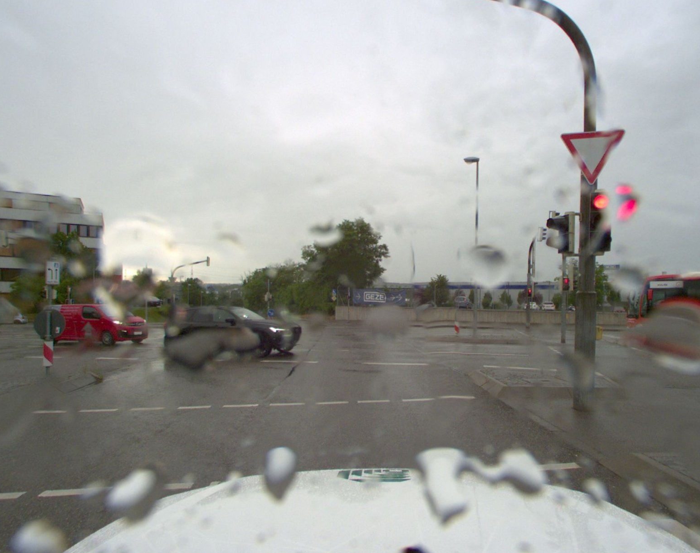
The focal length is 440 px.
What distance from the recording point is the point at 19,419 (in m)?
8.57

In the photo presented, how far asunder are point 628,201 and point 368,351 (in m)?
9.64

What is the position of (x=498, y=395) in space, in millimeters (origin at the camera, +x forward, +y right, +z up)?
(7051, 2458, -1935)

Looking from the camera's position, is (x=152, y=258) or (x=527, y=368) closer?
(x=527, y=368)

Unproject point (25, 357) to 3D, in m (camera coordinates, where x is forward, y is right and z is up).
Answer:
(8.80, -6.33, -1.58)

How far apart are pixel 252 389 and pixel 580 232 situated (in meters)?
6.10

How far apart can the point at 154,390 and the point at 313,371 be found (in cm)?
336

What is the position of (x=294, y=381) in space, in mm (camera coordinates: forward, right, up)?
(8903, -1120, -2126)

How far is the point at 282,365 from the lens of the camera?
1157 cm

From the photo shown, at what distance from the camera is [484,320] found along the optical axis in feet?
114

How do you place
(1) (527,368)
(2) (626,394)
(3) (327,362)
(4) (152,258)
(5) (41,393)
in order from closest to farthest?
1. (2) (626,394)
2. (5) (41,393)
3. (1) (527,368)
4. (3) (327,362)
5. (4) (152,258)

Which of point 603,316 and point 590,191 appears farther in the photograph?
point 603,316

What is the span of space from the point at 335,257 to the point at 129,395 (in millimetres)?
42447

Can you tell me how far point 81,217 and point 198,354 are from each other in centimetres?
5916

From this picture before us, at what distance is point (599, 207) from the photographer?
6041 mm

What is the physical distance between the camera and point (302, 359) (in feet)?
41.1

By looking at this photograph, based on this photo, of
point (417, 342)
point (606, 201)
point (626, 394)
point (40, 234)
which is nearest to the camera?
point (606, 201)

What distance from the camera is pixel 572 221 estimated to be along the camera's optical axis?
6.26 metres

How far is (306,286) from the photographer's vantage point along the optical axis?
7213 centimetres

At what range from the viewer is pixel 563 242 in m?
6.21

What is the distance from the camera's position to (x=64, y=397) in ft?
29.5

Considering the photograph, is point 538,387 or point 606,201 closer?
point 606,201

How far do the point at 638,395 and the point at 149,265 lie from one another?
131ft
